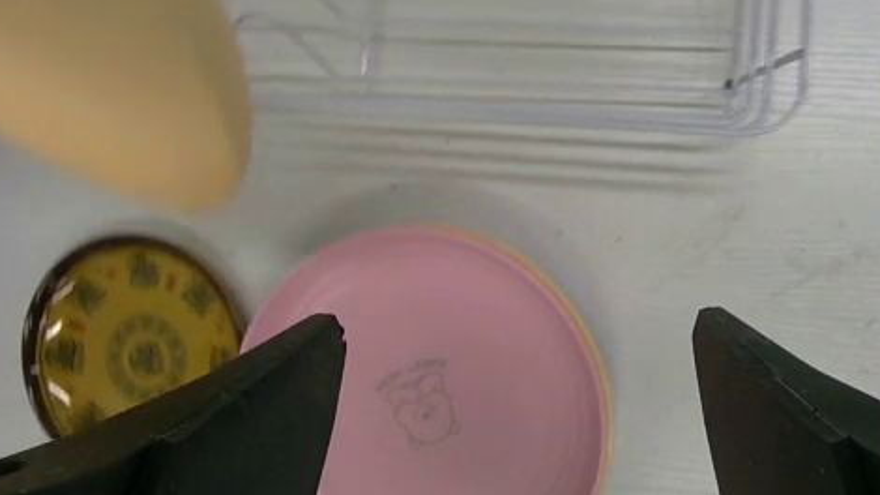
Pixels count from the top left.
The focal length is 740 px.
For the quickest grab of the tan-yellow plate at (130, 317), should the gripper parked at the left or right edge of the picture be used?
Left.
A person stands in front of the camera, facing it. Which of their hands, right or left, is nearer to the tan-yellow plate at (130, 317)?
Right.
